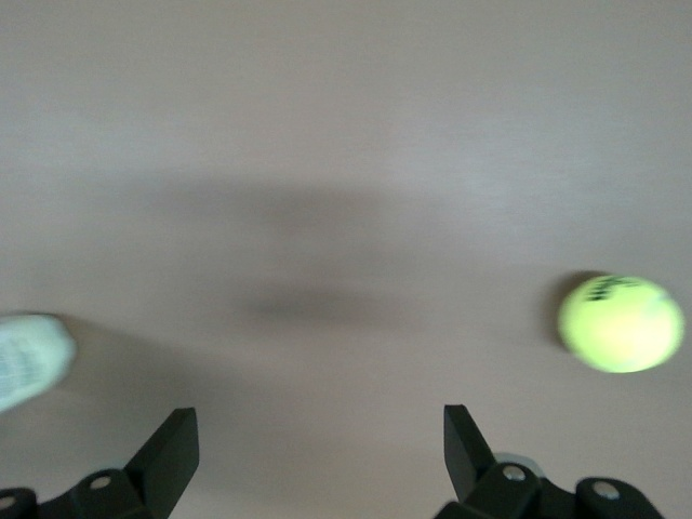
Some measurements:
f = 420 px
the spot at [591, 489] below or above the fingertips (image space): below
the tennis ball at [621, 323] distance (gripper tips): 22 centimeters
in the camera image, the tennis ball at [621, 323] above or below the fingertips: above
